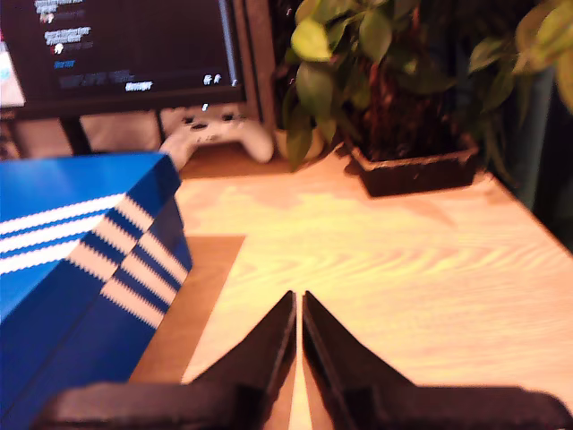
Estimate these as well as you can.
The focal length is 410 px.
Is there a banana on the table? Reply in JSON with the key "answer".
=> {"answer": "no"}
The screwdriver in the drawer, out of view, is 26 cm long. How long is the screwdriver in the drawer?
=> The screwdriver is 26 cm long.
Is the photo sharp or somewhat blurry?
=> The photo is somewhat blurry.
From where the camera is, is the potted plant seen at x=403, y=98 the more distant one compared to pixel x=256, y=104?
=> no
Pixel x=235, y=279 is how far from the camera in cm? Answer in a sentence.
=> Its depth is about 36.2 centimeters.
I'd like to know which is nearer the camera: the white game controller seen at x=215, y=134 or the shoebox seen at x=85, y=260. Answer in a sentence.
=> The shoebox is closest.
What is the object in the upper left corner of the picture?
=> It is a monitor with a mostly dark screen.
If I drew a straight line from the potted plant seen at x=403, y=98 to the white game controller seen at x=215, y=134, how long would it be in cm? Tell me briefly.
=> Just about 25.7 centimeters.
